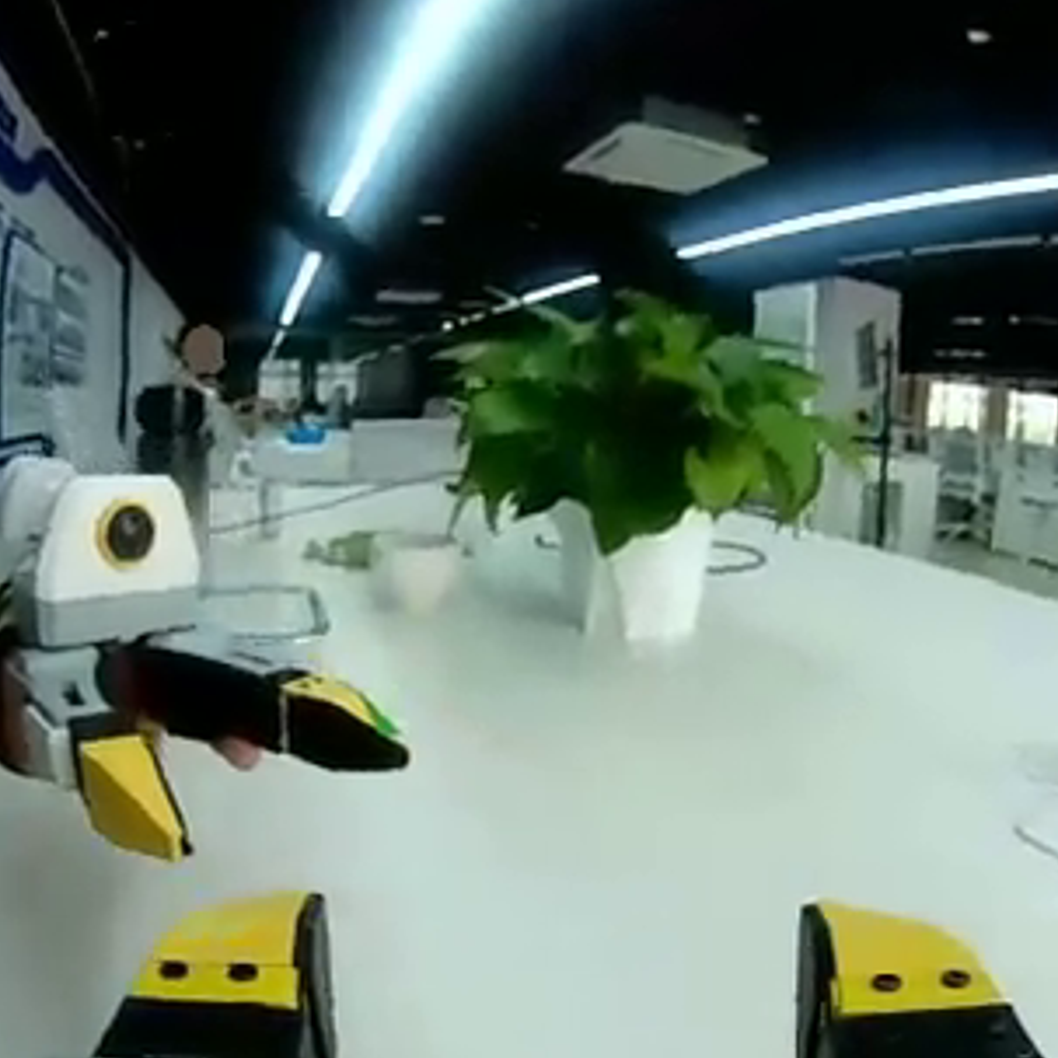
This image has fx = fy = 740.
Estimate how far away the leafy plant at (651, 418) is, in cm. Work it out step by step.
True size ≈ 29.4 cm
Edges: (466, 447), (811, 394)
Size in the image = √((811 − 466)² + (447 − 394)²) = 349 px
Distance from the camera = focal length × true size / size in the image = 740 × 29.4 / 349 = 62.3 cm
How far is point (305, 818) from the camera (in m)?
0.358
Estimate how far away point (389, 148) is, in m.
4.129
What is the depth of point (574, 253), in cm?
547.2
